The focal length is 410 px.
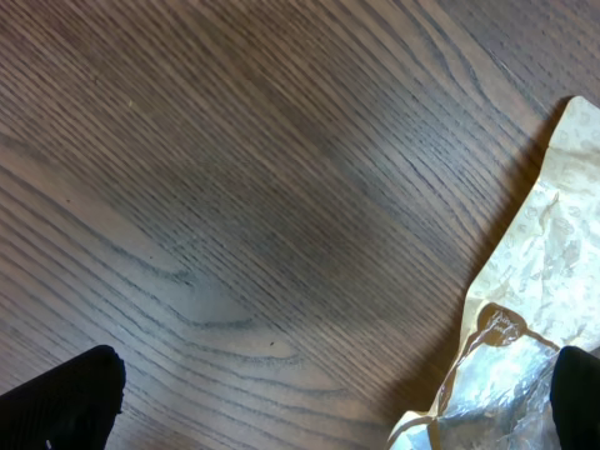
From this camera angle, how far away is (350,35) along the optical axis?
17.0 centimetres

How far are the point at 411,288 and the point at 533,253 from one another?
0.057 meters

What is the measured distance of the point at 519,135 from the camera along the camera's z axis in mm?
175

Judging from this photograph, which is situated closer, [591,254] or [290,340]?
[591,254]

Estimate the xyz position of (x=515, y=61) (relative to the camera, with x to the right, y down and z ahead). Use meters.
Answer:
(0.093, -0.071, 0.168)

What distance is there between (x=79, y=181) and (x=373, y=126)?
0.135 meters

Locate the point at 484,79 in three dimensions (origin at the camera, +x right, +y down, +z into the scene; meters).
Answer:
(0.080, -0.063, 0.170)

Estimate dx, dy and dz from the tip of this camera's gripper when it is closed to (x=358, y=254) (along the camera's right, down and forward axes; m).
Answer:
(0.022, -0.020, 0.097)

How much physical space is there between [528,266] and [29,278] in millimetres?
234

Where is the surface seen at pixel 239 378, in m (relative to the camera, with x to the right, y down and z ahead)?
(-0.031, 0.079, 0.210)

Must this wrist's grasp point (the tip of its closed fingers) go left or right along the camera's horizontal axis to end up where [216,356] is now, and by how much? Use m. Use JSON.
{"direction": "left", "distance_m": 0.048}

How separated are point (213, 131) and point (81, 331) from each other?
12.0cm

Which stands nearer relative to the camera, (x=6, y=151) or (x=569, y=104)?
(x=569, y=104)

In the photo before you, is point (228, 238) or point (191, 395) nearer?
point (228, 238)

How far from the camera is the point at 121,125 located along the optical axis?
184mm

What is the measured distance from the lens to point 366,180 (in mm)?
183

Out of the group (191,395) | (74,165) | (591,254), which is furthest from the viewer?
(191,395)

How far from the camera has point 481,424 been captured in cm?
19.7

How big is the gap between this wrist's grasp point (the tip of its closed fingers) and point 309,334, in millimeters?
109

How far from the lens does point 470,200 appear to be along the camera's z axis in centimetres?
18.3

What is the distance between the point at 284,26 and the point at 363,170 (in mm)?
69

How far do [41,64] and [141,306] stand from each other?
0.378ft

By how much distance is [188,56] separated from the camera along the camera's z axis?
175 millimetres

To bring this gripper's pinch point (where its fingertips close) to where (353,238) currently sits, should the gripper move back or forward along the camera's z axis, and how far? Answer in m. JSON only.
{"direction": "forward", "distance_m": 0.095}

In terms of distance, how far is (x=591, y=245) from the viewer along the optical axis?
0.530 feet

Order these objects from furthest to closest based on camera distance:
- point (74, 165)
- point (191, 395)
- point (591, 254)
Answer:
point (191, 395) > point (74, 165) > point (591, 254)

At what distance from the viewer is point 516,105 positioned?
0.564 ft
